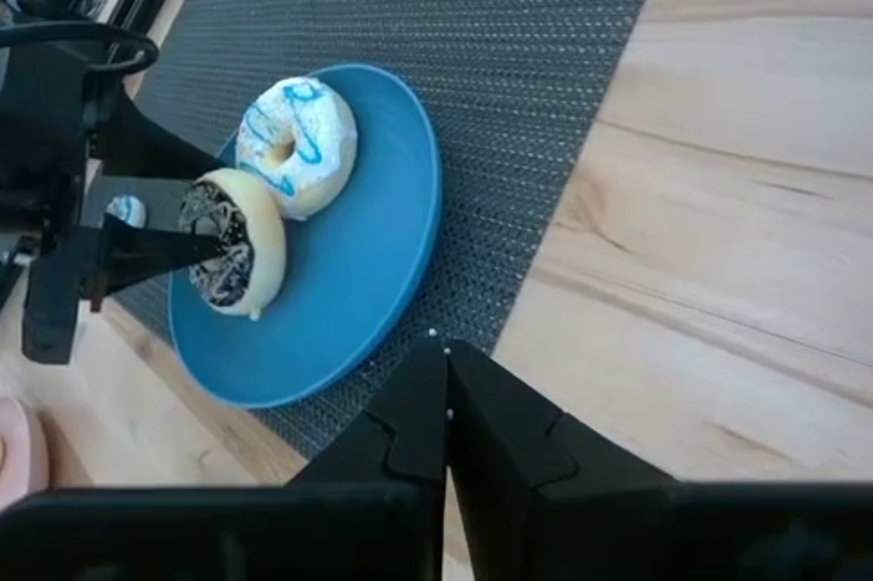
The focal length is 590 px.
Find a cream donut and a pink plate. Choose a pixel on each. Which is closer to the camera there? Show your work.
Cream donut: at (298, 129), depth ≈ 32.7 cm
Pink plate: at (0, 417), depth ≈ 48.7 cm
Depths: 32.7 < 48.7
Answer: cream donut
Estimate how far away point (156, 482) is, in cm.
36.5
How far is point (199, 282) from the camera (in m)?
0.347
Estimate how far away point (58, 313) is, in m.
0.255
